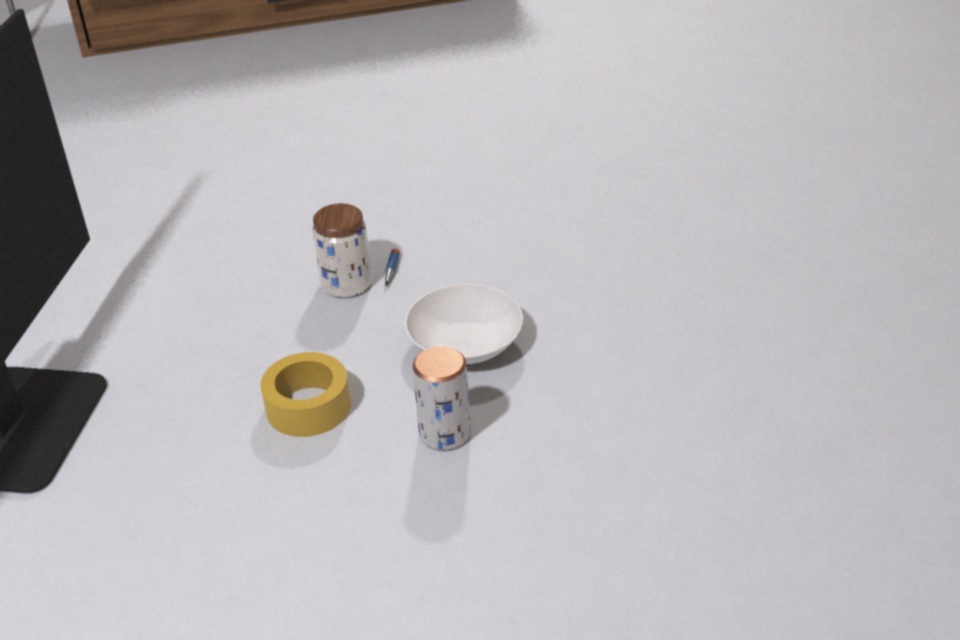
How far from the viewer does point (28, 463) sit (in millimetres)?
1524

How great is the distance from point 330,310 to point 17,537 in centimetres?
53.6

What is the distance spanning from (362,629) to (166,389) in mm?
499

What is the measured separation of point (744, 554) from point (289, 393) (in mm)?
628

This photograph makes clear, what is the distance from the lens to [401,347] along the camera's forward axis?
1689 millimetres

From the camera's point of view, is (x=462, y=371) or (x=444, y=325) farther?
(x=444, y=325)

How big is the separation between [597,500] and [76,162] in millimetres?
1182

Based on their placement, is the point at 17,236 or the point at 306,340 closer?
the point at 17,236

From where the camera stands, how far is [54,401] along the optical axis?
1614mm

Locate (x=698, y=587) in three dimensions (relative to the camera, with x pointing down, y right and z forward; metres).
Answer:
(0.297, 0.242, 1.345)

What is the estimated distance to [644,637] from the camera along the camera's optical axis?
1296 mm

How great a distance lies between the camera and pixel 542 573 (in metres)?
1.369

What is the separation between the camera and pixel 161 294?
1.807m

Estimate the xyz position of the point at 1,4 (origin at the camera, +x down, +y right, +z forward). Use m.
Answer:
(-0.691, -1.048, 2.658)

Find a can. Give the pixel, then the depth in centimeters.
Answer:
(442, 397), 146.7 centimeters

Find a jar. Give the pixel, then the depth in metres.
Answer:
(342, 250), 1.724 metres

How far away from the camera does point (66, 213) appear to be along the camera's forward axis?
5.466ft

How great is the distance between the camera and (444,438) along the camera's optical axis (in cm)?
151.0
